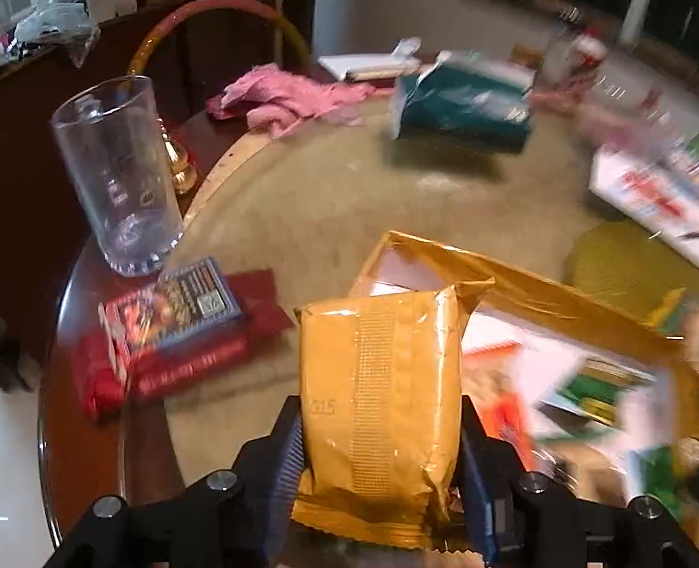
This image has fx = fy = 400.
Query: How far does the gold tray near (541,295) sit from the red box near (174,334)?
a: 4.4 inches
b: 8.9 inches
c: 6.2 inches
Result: b: 8.9 inches
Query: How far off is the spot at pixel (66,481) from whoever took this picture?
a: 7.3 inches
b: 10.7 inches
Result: a: 7.3 inches
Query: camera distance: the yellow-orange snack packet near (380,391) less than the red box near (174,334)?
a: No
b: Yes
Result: b: Yes
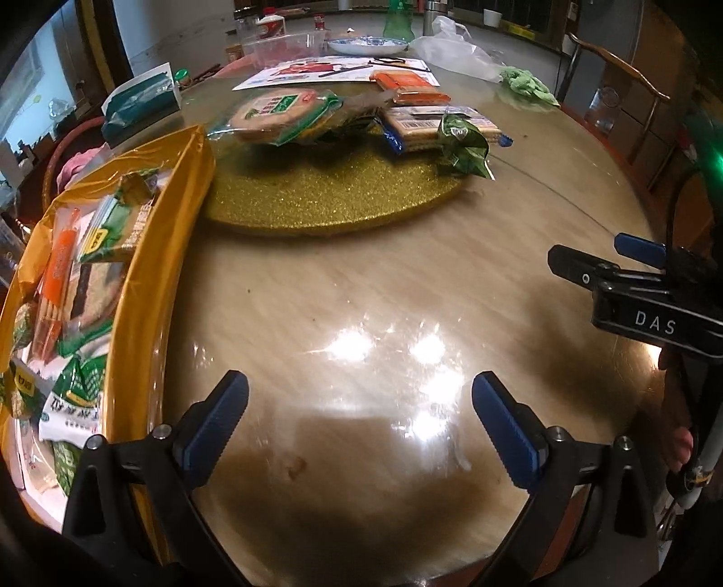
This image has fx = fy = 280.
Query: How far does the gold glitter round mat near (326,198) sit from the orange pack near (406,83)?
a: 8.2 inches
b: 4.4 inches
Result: a: 8.2 inches
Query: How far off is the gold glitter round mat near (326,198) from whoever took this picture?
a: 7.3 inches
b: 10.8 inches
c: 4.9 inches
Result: a: 7.3 inches
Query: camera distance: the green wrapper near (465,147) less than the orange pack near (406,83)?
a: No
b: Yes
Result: b: Yes
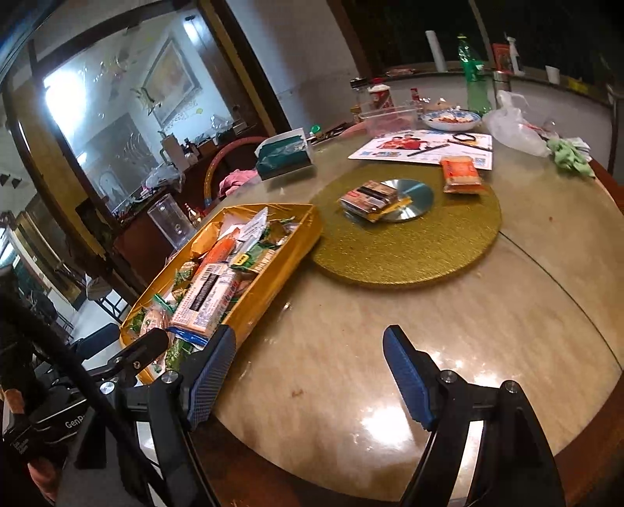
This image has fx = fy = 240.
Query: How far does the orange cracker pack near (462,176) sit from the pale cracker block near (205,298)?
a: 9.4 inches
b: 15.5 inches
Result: b: 15.5 inches
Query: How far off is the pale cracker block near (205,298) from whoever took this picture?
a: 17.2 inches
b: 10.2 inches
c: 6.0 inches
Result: b: 10.2 inches
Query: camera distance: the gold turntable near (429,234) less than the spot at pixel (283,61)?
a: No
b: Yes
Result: b: Yes
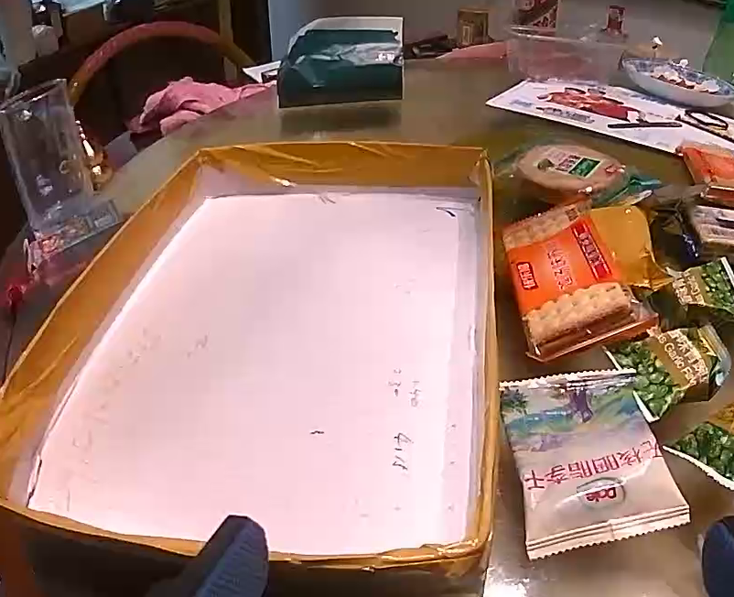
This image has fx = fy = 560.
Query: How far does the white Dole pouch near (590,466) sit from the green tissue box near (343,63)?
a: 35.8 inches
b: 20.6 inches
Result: b: 20.6 inches
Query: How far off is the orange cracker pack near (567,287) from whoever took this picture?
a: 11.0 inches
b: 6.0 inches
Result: a: 11.0 inches
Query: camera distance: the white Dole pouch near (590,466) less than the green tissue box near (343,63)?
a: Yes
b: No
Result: a: Yes
